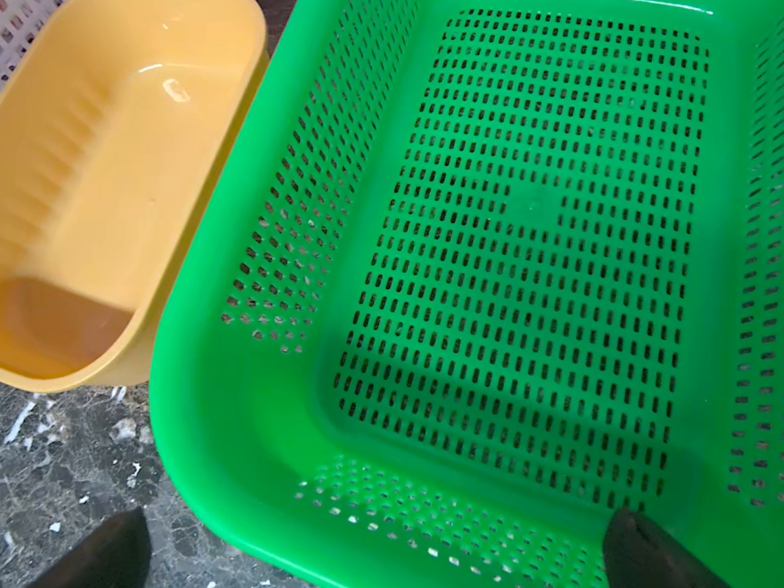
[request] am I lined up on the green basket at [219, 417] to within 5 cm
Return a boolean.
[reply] False
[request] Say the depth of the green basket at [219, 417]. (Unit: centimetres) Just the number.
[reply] 18.3
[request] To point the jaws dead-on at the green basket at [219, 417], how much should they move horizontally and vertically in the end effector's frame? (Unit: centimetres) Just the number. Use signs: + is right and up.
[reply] [-6.2, -4.3]
